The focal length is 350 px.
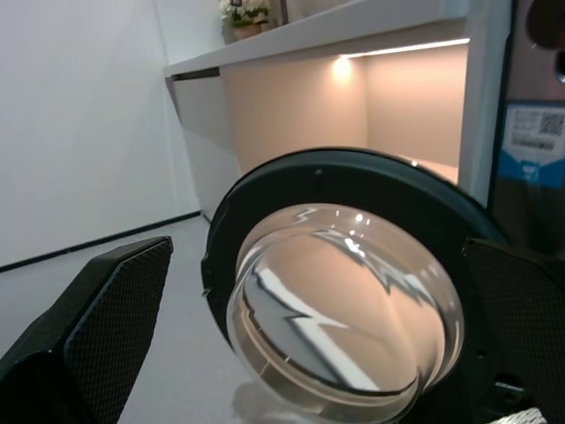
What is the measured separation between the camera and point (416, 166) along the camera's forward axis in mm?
346

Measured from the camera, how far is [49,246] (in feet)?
5.256

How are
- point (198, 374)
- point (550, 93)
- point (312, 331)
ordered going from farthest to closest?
point (198, 374) > point (312, 331) > point (550, 93)

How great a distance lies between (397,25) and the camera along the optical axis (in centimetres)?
36.0

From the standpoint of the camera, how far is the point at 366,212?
36.2cm

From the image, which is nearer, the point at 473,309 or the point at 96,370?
the point at 96,370

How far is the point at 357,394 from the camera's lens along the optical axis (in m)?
0.427

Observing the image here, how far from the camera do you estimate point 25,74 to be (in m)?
1.308

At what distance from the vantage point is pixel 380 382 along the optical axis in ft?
1.313

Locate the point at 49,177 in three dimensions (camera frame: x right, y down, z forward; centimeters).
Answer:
(-99.5, -17.2, 147.9)

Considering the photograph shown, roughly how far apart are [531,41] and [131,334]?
377 mm

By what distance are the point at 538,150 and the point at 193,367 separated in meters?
0.897

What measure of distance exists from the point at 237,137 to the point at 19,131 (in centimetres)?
103.3

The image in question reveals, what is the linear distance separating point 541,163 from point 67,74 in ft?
5.242

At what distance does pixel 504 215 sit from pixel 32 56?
1.623 m

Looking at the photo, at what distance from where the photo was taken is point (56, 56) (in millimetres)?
1325

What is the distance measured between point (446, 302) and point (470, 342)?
63 mm

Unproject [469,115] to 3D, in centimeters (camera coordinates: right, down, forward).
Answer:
(19.2, -10.3, 34.8)

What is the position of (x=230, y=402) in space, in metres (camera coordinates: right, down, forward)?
(-0.117, 0.439, 0.814)

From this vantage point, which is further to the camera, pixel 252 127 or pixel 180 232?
pixel 180 232

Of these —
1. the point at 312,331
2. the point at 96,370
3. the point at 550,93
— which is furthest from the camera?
the point at 312,331

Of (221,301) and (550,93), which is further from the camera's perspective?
(221,301)

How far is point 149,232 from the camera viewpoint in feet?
5.680
